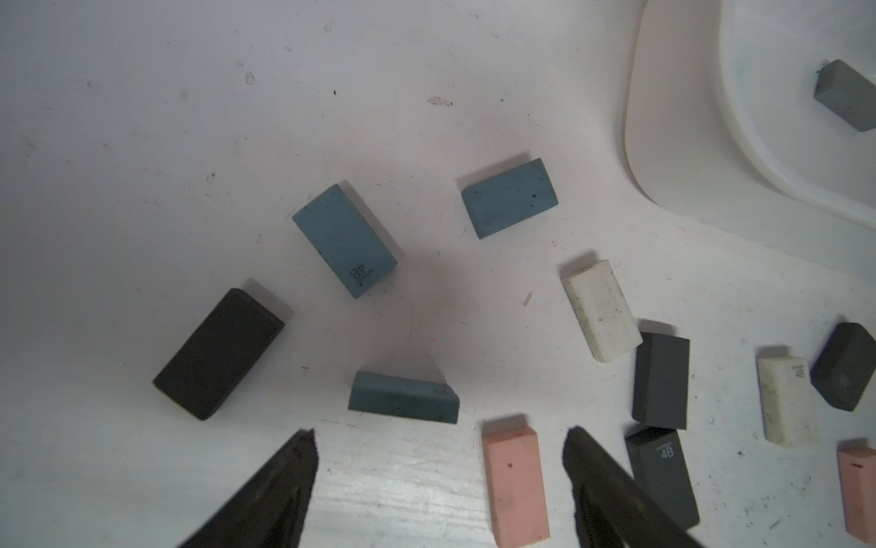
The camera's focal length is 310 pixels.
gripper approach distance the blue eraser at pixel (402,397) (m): 0.025
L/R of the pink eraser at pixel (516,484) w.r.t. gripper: right
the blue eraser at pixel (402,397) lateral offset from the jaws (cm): left 1.3
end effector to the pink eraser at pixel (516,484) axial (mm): 21
